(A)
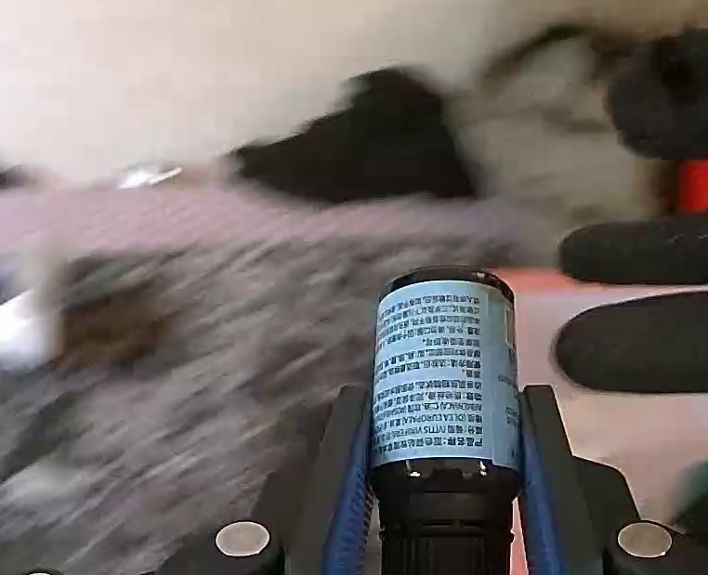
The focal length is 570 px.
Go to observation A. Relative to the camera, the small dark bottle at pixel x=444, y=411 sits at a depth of 102 mm.
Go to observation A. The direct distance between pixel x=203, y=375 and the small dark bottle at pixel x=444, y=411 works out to 492 mm.
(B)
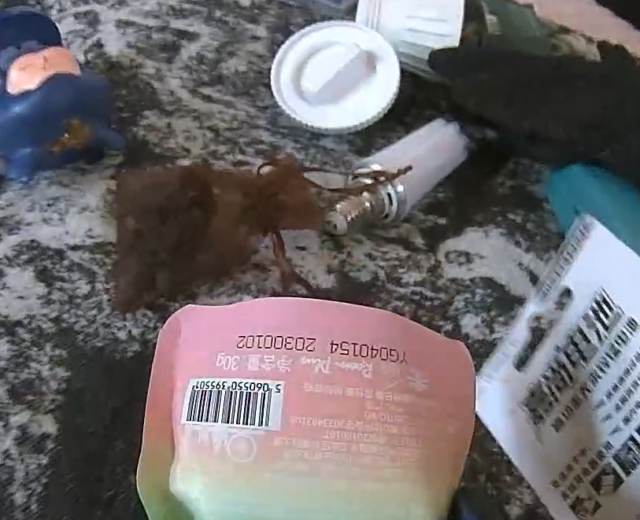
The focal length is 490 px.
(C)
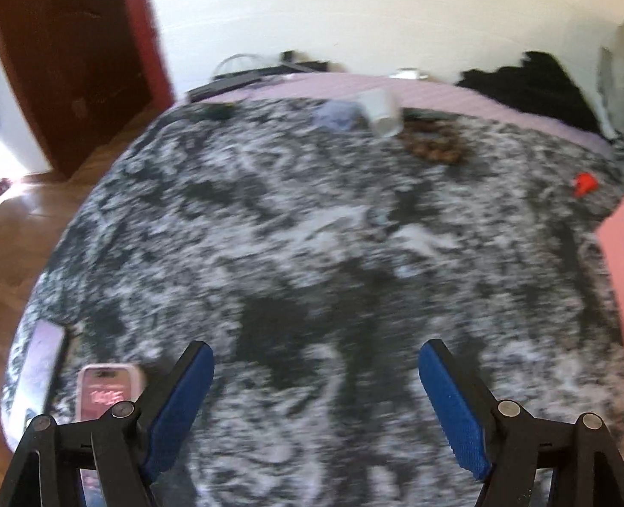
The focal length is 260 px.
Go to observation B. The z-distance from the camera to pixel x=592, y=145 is 233 mm.
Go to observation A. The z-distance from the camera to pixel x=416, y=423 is 103 mm.
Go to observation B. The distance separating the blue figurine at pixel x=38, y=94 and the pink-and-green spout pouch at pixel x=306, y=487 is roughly 190 mm.
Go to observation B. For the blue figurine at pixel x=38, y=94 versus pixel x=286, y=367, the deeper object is the blue figurine at pixel x=38, y=94.
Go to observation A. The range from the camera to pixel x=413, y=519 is 99 mm.
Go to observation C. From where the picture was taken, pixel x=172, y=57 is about 645 mm away.
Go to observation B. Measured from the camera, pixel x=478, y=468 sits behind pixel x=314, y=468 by 80 mm.
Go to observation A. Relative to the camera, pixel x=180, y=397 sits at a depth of 543 mm.
